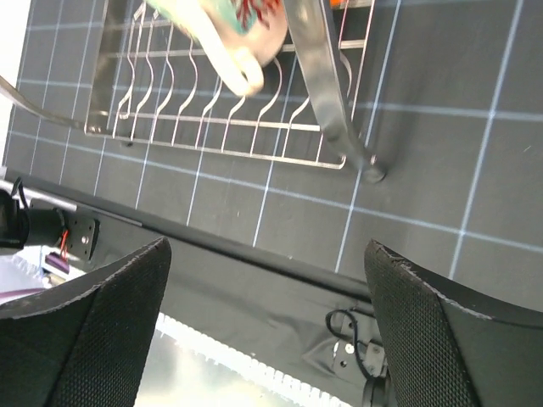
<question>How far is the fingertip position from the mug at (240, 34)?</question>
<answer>22.8 centimeters in a straight line.</answer>
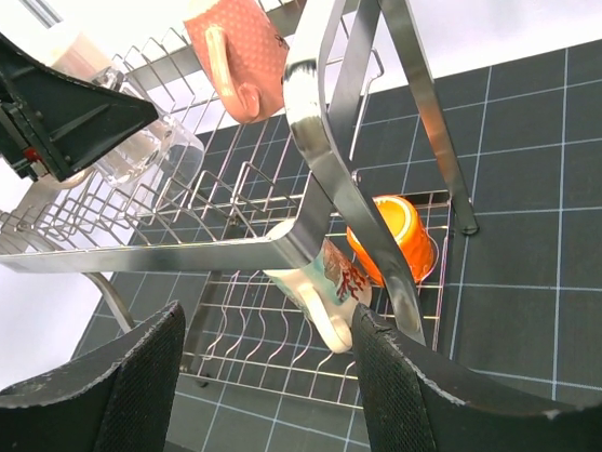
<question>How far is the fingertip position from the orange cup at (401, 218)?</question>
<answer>36.3 centimeters in a straight line.</answer>
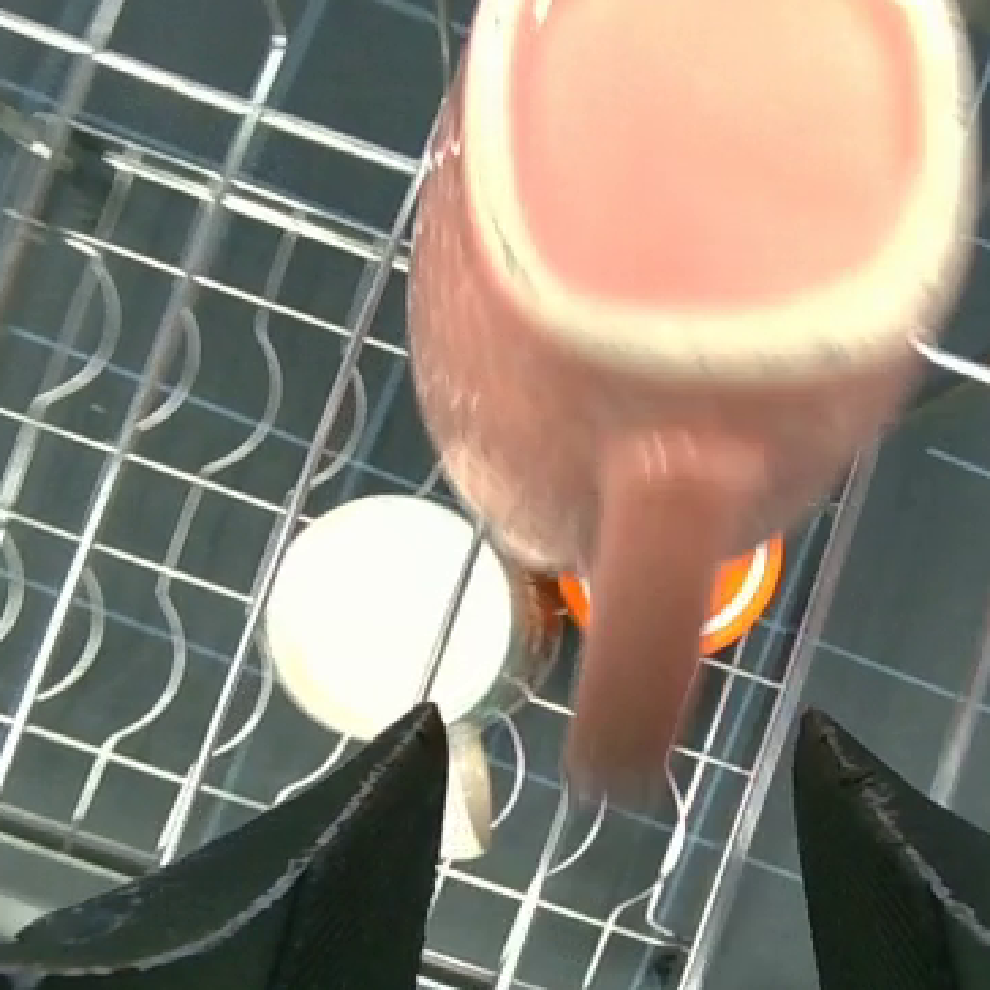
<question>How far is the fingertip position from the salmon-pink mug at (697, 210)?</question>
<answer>7.8 centimeters in a straight line.</answer>
